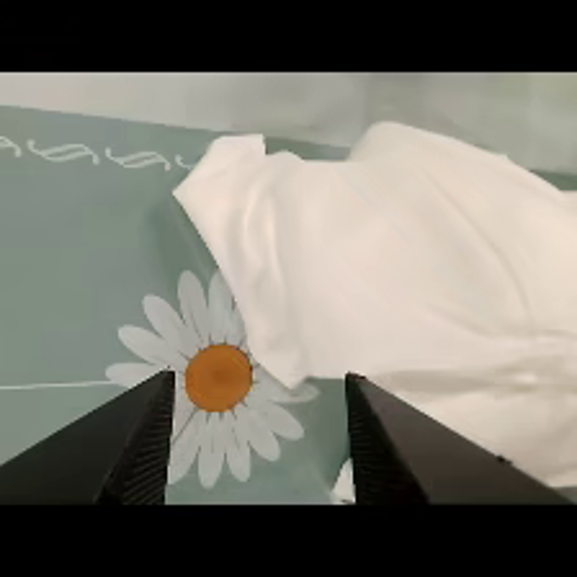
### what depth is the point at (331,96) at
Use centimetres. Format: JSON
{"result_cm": 33.7}

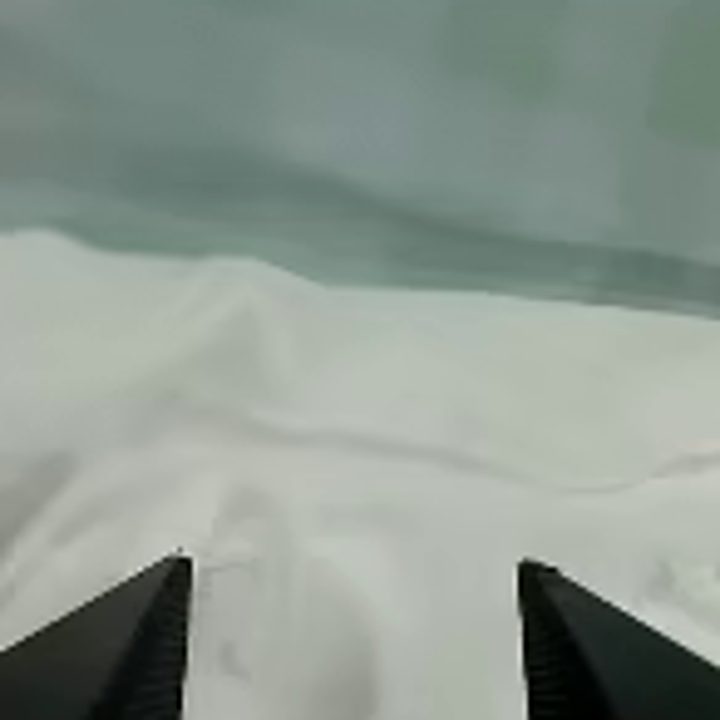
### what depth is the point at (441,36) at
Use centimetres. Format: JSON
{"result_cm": 24.3}

